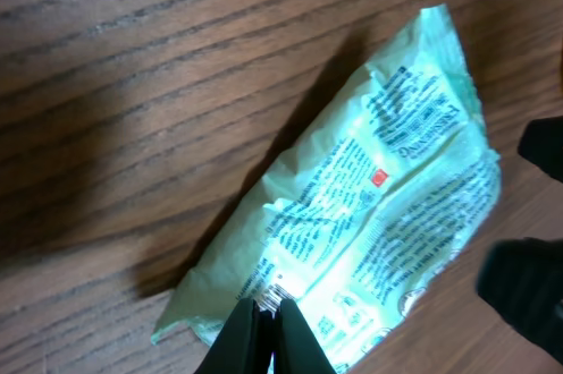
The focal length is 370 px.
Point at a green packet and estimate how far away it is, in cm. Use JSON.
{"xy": [364, 209], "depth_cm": 11.4}
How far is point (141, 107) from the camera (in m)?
0.097
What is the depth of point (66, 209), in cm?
9.4
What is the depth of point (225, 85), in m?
0.106
